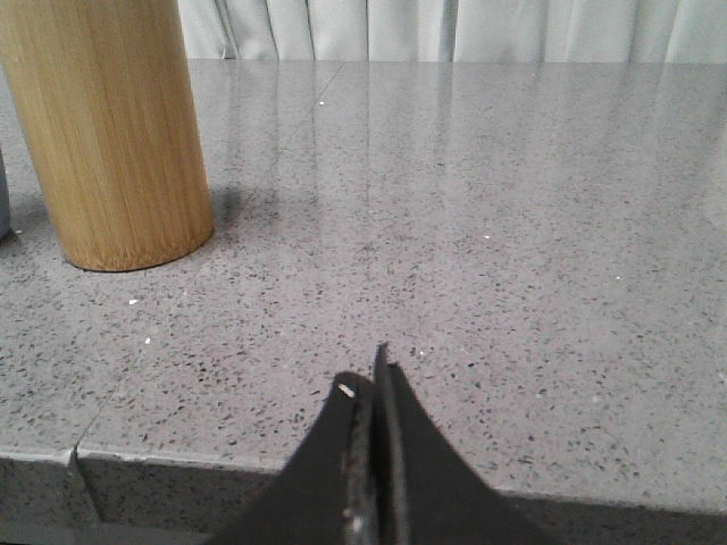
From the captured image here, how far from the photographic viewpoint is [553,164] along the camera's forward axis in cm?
40.9

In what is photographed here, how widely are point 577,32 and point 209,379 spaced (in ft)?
2.156

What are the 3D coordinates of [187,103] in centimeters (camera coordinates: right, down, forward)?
(-8.4, -7.6, 27.6)

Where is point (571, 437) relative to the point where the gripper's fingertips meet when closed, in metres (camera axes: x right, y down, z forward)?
(0.068, 0.028, 0.073)

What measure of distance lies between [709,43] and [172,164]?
0.682 metres

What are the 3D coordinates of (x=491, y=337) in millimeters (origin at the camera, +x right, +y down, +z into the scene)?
(55, 33, 236)

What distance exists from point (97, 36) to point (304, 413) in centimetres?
18.0

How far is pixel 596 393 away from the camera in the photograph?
0.207 metres

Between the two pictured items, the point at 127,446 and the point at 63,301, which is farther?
the point at 63,301

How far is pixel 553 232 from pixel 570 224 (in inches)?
0.62

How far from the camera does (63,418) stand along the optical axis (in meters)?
0.201

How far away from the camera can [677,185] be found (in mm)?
371

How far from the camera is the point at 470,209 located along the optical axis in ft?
1.132

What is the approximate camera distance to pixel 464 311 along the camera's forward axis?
25.3cm

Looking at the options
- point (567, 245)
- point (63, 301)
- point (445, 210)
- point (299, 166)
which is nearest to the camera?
point (63, 301)

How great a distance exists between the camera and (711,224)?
0.322 meters

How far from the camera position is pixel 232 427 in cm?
19.6

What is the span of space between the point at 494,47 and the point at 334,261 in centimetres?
52.9

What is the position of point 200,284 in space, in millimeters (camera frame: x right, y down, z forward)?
(-78, 12, 275)

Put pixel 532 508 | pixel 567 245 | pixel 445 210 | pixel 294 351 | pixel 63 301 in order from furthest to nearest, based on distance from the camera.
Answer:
pixel 445 210 → pixel 567 245 → pixel 63 301 → pixel 294 351 → pixel 532 508

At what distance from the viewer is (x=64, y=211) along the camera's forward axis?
27.7 centimetres

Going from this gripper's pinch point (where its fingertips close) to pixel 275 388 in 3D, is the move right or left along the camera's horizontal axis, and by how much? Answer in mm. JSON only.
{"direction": "left", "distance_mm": 35}

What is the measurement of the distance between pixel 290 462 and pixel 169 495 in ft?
0.436

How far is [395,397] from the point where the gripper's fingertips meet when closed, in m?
0.020

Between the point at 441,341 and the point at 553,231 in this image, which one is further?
the point at 553,231

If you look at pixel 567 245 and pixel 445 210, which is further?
pixel 445 210

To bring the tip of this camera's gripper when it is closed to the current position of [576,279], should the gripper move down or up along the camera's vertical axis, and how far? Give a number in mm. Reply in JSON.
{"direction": "up", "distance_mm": 22}
